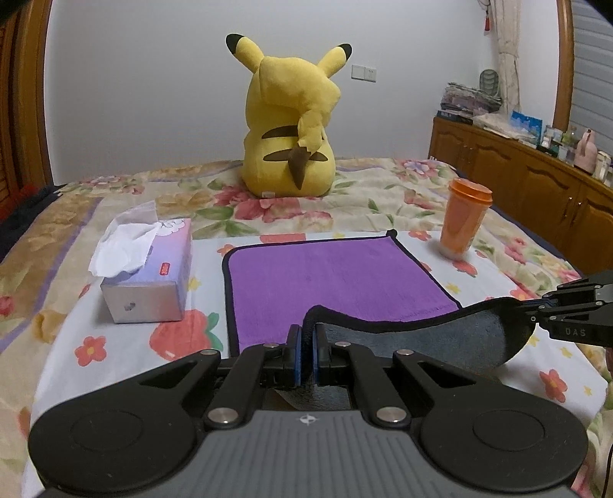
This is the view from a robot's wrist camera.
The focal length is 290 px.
what depth is pixel (240, 67) at
Answer in inches. Its depth is about 49.5in.
Pixel (173, 202) is it farther from camera than pixel (339, 366)? (yes/no) yes
Checking: how far is pixel (374, 105) from my camera right now in inches? 62.3in.
I want the one farther from the camera, pixel (411, 172) or pixel (363, 274). Probably pixel (411, 172).
How far is it from pixel (363, 274) over to pixel (240, 67) in inches? I get 58.0in.
How far away does pixel (338, 279) sit from the point where this was shot in inches? Around 15.1in.
how far pixel (374, 105) from pixel (411, 172)
Answer in inches. I'd say 35.7in.
